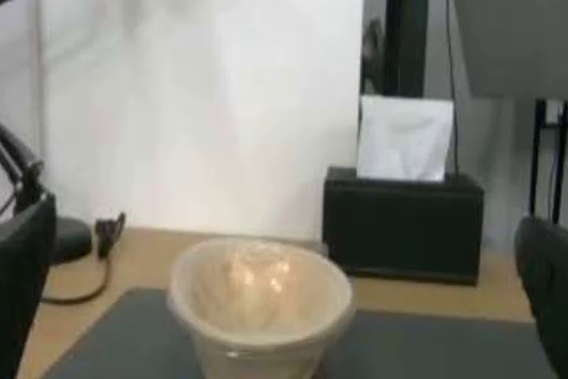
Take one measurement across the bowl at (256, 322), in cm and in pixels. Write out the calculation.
Actual size ≈ 14.3 cm
Edges: (173, 269), (318, 362)
Size in pixels = √((318 - 173)² + (362 - 269)²) = 172 px
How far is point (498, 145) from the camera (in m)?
2.83
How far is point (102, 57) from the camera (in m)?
0.98
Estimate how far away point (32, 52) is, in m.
0.98
